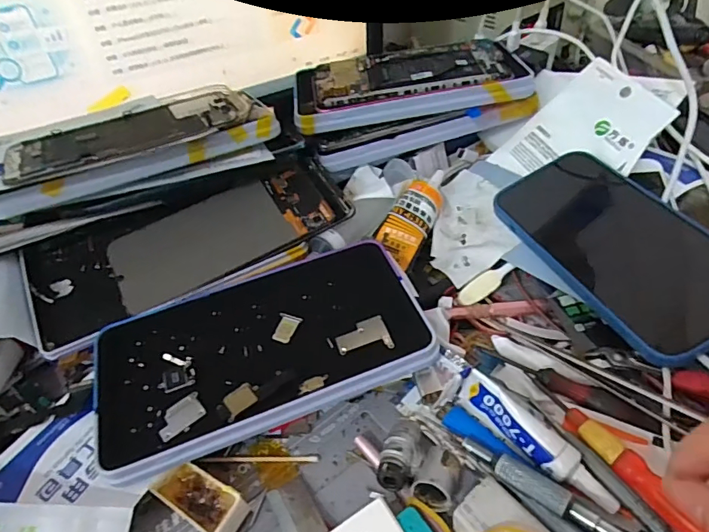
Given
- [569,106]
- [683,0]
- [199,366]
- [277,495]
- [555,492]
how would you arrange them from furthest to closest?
[683,0]
[569,106]
[199,366]
[277,495]
[555,492]

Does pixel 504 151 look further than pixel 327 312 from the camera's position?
Yes

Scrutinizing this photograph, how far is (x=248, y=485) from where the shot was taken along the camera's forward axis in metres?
0.26

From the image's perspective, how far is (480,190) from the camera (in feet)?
1.25

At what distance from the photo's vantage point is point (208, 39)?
0.38 meters

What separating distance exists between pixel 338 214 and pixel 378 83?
4.77 inches

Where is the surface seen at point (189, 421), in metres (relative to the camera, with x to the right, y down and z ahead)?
(-0.088, 0.083, 0.253)

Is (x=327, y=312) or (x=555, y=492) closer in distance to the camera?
(x=555, y=492)

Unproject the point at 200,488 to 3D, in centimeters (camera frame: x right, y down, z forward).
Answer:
(-7.9, 11.5, 24.5)

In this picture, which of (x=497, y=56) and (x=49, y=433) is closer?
(x=49, y=433)

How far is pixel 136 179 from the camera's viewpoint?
1.036 ft

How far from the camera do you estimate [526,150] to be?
0.38 metres

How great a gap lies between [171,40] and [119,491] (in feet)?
1.03

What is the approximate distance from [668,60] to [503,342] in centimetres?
38.7

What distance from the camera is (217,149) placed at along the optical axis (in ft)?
1.07

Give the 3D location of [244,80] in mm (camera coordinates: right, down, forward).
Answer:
(-96, -162, 415)

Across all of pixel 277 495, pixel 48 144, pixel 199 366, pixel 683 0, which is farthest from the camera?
pixel 683 0

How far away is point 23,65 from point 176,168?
0.13m

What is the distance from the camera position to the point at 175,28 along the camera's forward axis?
0.36 m

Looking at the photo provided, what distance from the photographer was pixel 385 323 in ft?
0.93

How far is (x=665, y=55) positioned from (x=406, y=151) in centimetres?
30.5

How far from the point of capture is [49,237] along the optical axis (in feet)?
1.12

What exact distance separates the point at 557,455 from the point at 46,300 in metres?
0.32
